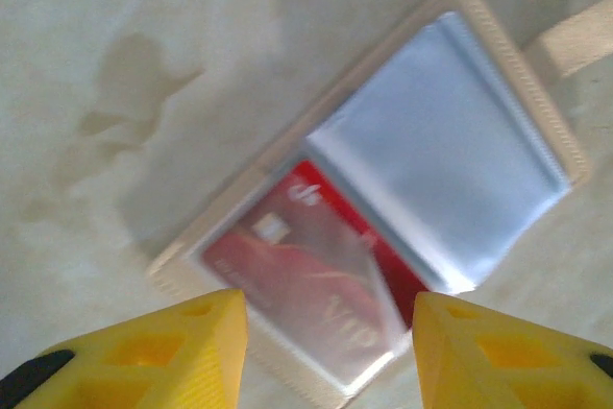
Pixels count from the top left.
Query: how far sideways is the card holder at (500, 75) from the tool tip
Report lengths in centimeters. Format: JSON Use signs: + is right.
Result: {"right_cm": 6.7}
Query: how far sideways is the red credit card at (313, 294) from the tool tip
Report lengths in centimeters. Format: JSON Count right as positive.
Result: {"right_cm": -0.6}
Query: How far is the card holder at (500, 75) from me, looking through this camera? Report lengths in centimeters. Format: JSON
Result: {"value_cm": 16.1}
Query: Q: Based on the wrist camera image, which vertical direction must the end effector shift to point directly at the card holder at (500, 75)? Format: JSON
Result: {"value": "up"}
